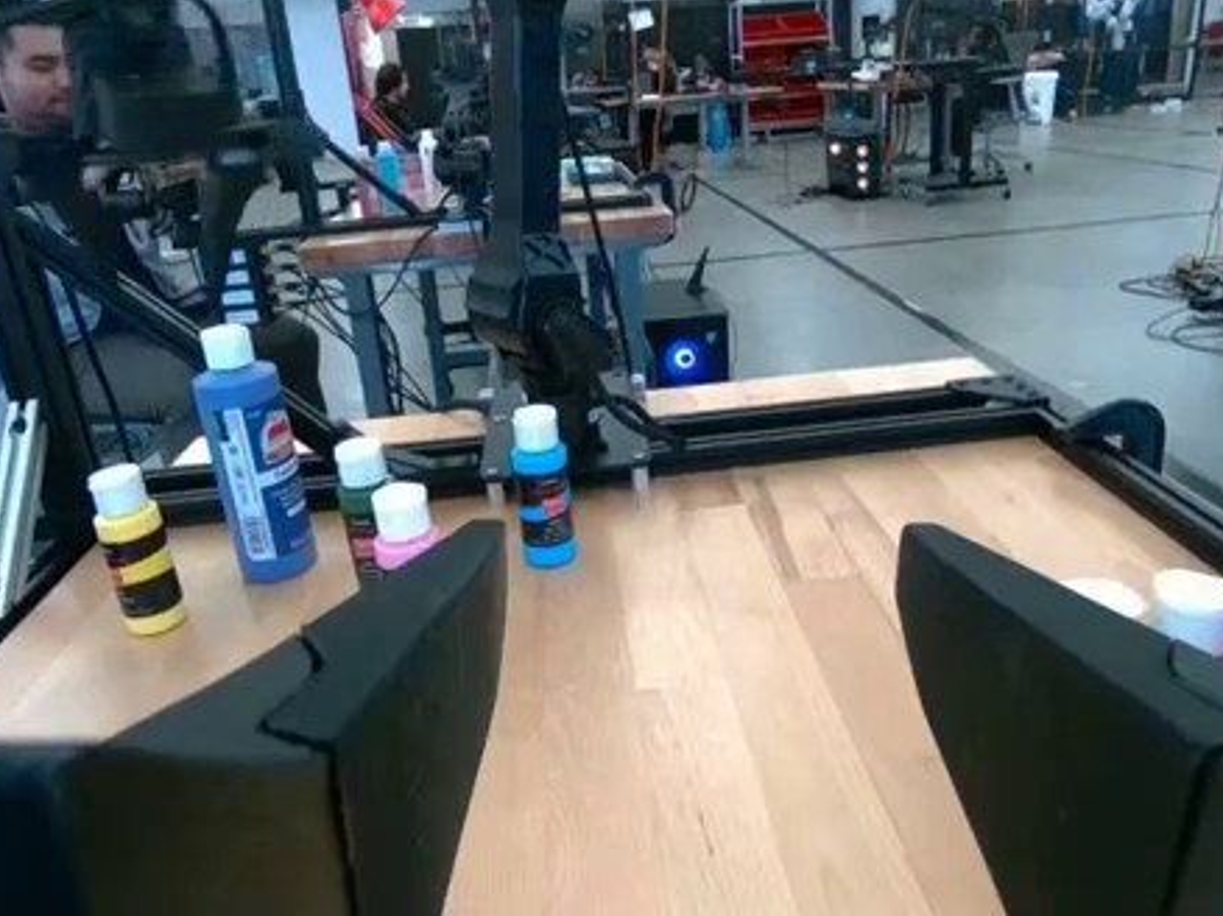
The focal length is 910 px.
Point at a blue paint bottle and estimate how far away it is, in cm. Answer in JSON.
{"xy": [235, 389], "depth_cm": 54.1}
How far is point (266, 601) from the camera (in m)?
0.56
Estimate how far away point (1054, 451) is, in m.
0.67
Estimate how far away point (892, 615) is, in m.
0.49
